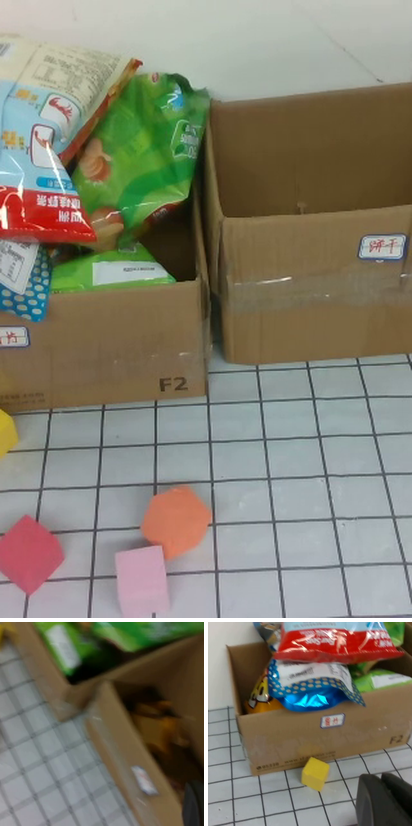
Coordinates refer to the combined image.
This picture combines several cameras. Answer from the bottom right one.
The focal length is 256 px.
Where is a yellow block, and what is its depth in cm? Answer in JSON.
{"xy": [315, 773], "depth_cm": 42.5}
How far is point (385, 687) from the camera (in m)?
0.40
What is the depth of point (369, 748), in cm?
48.2
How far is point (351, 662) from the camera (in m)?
0.36
